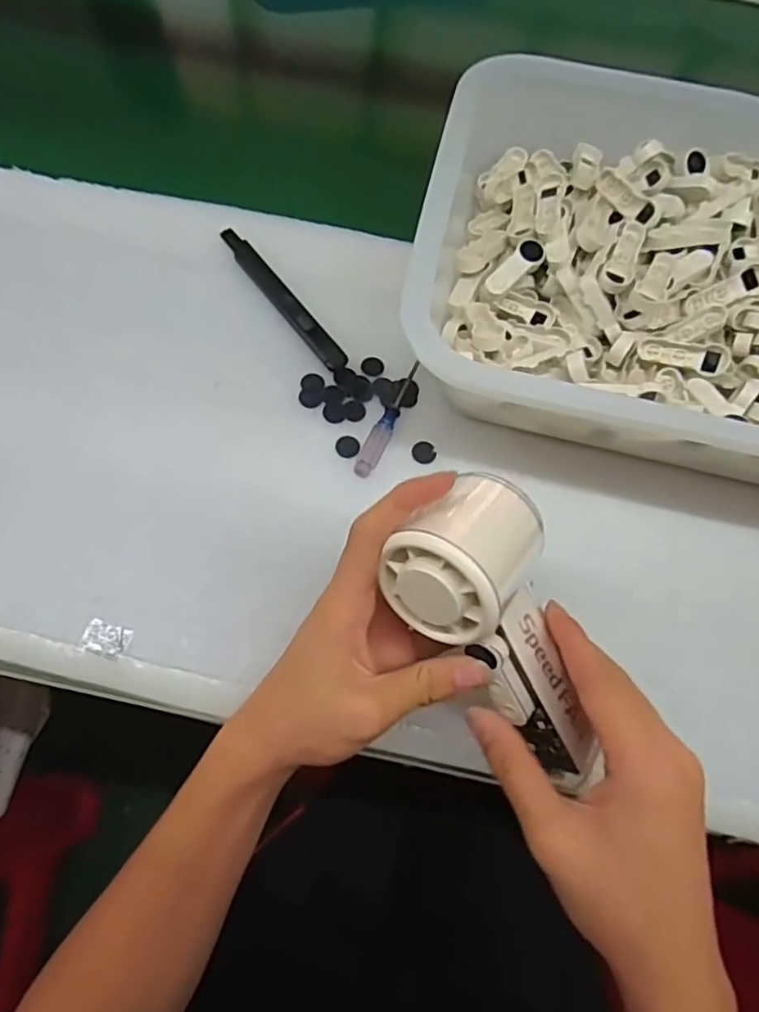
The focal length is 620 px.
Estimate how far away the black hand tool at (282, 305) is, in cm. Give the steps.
Opposite edges: (222, 231), (343, 369)
Actual size across the line of sight ~ 12.4 cm
Size in pixels = sqrt((343 - 222)**2 + (369 - 231)**2) = 184 px
Distance from the camera = focal length * actual size / size in pixels = 620 * 12.4 / 184 = 41.8 cm
